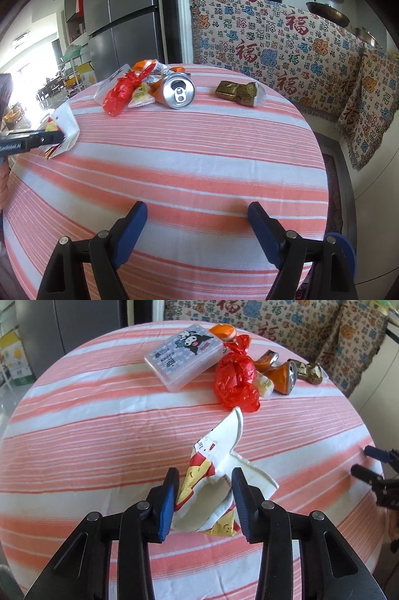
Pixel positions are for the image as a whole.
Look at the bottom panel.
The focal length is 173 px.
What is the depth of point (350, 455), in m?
0.186
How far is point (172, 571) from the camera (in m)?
0.093
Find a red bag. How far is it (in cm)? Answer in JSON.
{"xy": [237, 380], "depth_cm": 19.0}
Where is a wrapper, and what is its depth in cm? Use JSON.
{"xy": [265, 383], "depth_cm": 20.8}
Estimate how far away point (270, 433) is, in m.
0.187
